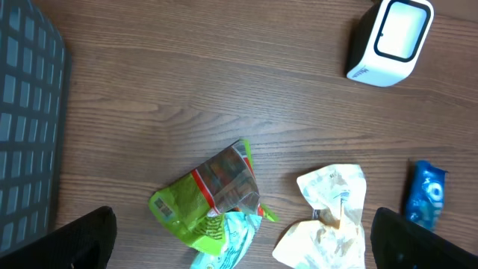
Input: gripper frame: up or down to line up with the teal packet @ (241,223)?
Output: down
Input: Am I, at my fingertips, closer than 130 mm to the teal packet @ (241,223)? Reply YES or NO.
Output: NO
